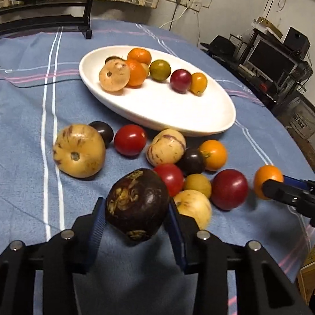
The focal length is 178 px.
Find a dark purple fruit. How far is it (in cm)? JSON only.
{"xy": [137, 203], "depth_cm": 10.1}
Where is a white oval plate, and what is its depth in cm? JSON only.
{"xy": [163, 111], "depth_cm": 23.9}
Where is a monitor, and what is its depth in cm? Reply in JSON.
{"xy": [270, 56], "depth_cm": 97.3}
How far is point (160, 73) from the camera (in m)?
0.28
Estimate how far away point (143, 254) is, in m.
0.12
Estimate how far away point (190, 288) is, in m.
0.11
